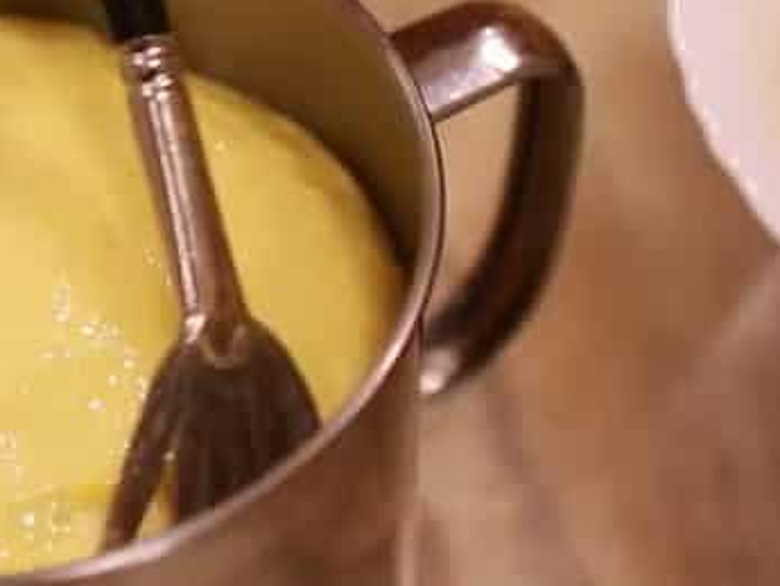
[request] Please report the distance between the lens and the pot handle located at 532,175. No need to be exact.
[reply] Looking through the camera, the pot handle located at 532,175 is about 14 inches away.
